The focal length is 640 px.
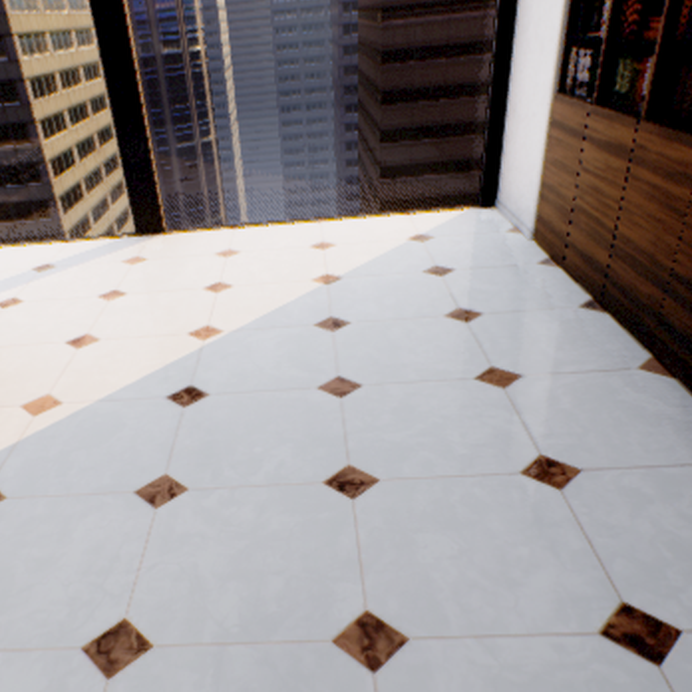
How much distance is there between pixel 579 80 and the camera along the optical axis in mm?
4290

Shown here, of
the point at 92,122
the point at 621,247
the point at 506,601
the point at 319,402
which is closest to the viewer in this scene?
the point at 506,601

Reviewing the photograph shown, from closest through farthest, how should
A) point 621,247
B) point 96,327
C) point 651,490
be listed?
point 651,490 < point 621,247 < point 96,327

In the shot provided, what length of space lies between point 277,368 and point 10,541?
1.57 metres

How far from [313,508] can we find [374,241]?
3.20m

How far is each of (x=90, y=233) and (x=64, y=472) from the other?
7519 cm

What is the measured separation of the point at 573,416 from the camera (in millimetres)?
2830

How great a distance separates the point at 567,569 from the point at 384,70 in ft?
200

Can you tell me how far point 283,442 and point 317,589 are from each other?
0.85 metres

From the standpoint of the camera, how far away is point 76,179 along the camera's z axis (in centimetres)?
6840

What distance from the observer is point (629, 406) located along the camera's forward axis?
289 cm

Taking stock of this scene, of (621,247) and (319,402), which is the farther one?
(621,247)

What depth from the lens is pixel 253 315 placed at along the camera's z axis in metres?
3.96

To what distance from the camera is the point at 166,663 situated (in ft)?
5.50

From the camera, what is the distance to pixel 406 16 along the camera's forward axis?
56.9 m

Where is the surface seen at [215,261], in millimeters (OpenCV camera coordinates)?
(-1022, -620, 4939)

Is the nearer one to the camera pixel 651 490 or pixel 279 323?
pixel 651 490

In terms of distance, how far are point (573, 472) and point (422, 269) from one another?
2.32 metres

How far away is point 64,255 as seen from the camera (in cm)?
529

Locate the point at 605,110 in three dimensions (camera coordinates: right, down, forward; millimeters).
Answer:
(1336, -1201, 3788)

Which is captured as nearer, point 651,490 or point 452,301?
point 651,490

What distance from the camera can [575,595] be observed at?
1.93 m

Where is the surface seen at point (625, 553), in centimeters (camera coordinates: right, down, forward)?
(88, 68, 209)
